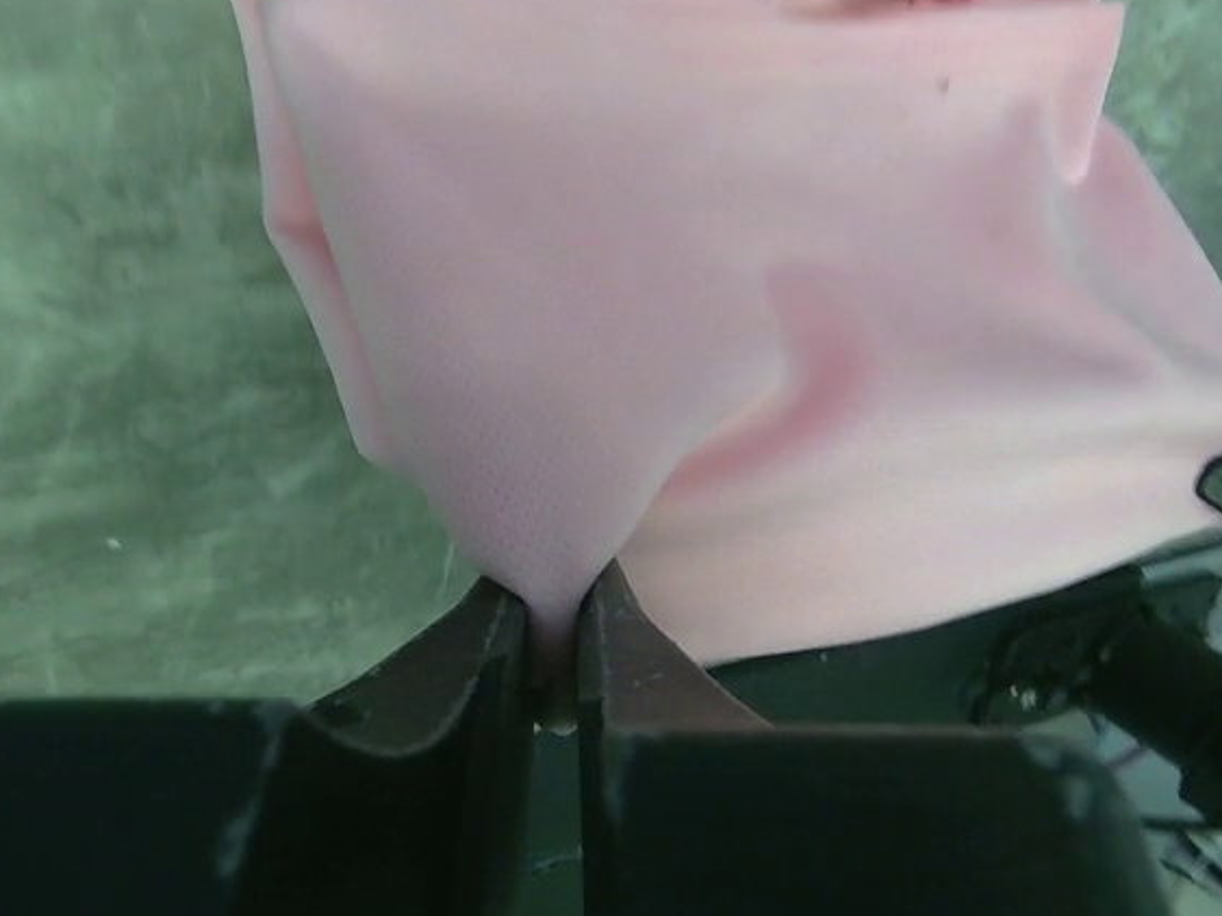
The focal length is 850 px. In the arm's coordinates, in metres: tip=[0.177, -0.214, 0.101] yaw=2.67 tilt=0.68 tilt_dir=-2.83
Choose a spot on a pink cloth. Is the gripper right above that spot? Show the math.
Pink cloth: at (739, 263)
Going straight down, the gripper lands at: (403, 400)
Gap right in the image ≈ 0.078 m
Gap up in the image ≈ 0.036 m
Image right, in the arm's axes = (cos(yaw), sin(yaw)) = (cos(2.67), sin(2.67)) = (-0.891, 0.454)
Image up, in the arm's axes = (-sin(yaw), cos(yaw)) = (-0.454, -0.891)
Move = gap right * image right + gap up * image up = 0.078 * (-0.891, 0.454) + 0.036 * (-0.454, -0.891) = (-0.086, 0.003) m
Target = tip + move = (0.177, -0.214) + (-0.086, 0.003) = (0.091, -0.211) m
Distance to move = sqrt((-0.086)^2 + 0.003^2) = 0.086 m
Lined up (within 0.02 m)? 0.086 >= 0.02, so no
